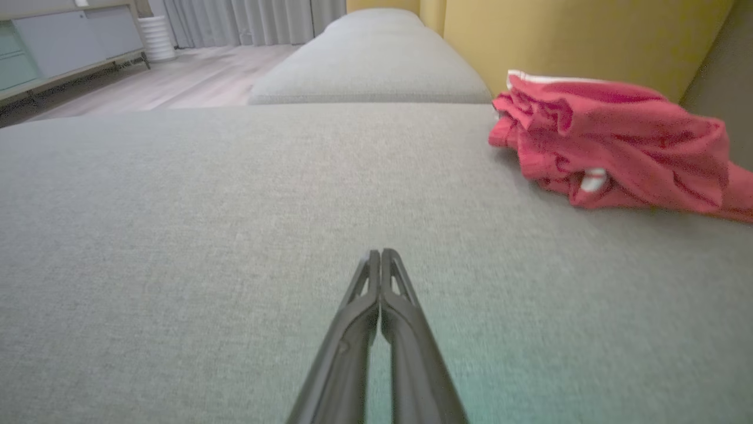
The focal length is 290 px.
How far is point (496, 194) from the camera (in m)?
0.229
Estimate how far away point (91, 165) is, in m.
0.274
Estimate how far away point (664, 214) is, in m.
0.216
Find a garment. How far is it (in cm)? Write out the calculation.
Pixel: (615, 149)
Edges: (617, 206), (631, 84)
Size in the image = √((631 − 617)² + (206 − 84)²) = 123 px
Actual size ≈ 9.0 cm
Distance from the camera = focal length × actual size ÷ size in the image = 290 × 9.0 ÷ 123 = 21.2 cm
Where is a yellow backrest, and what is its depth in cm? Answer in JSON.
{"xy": [636, 42], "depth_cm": 46.5}
